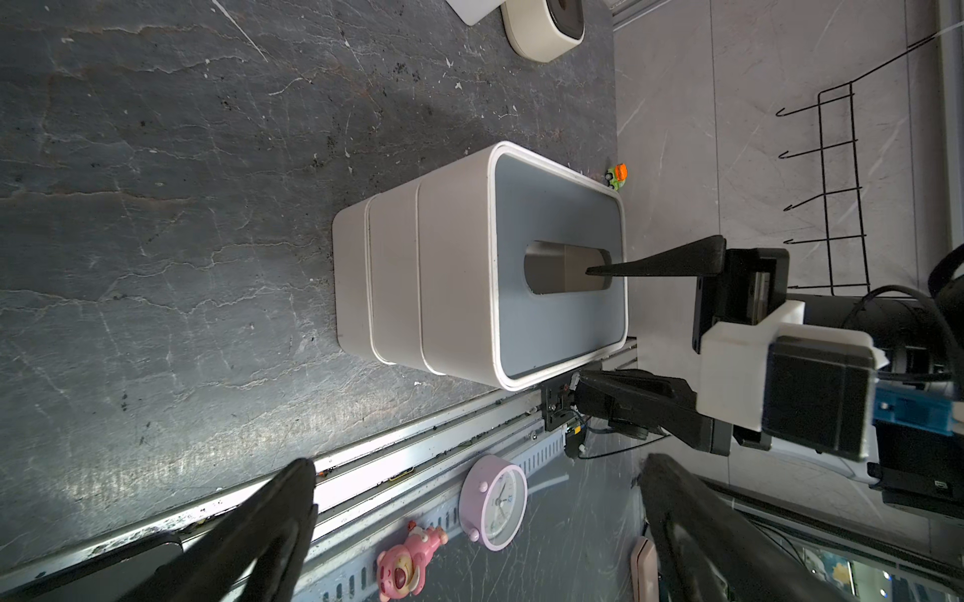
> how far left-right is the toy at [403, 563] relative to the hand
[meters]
left: 0.067
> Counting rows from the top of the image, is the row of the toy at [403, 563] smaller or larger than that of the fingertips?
larger
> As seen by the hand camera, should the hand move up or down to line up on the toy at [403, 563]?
down
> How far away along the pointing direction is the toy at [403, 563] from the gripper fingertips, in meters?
0.096
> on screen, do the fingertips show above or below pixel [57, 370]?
below
